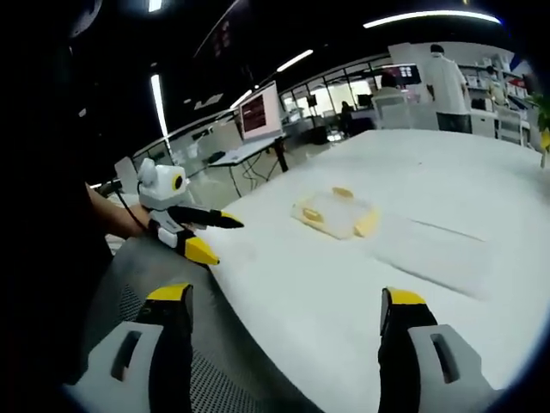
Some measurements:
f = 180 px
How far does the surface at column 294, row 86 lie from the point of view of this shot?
approximately 4.822 metres
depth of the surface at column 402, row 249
approximately 0.225 metres
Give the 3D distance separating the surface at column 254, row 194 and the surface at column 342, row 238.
approximately 0.419 metres
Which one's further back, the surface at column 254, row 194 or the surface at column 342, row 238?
the surface at column 254, row 194
